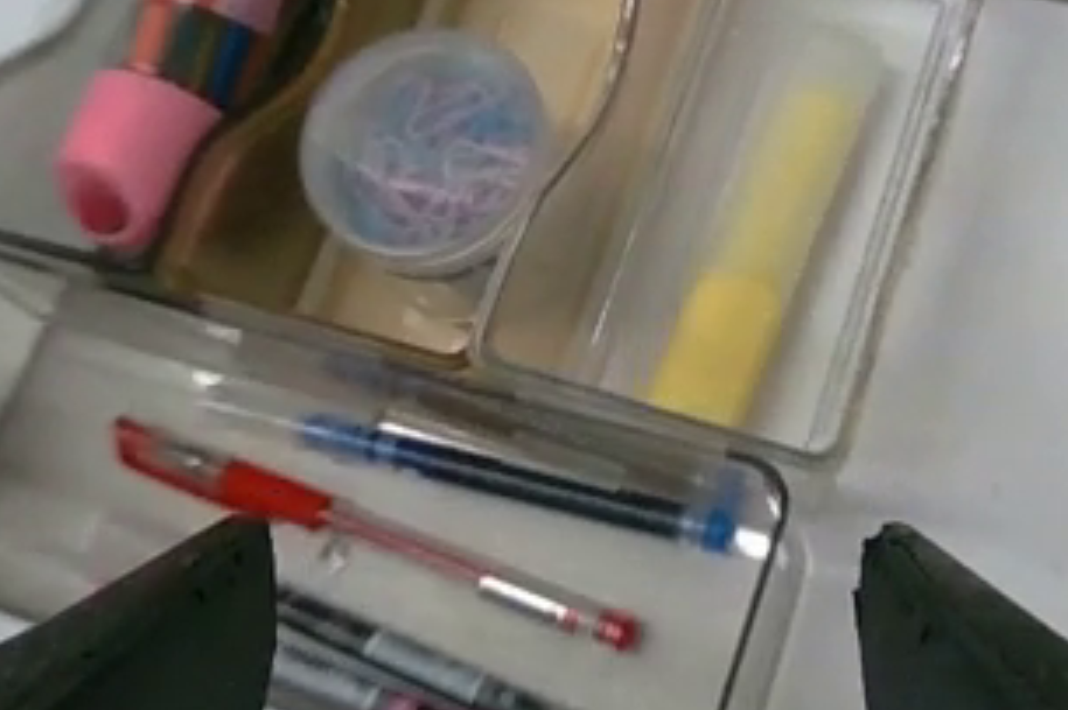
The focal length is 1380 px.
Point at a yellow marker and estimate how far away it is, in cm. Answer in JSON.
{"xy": [775, 211], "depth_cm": 34.5}
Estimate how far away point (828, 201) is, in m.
0.347
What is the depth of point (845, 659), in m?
0.316
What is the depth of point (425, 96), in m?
0.326
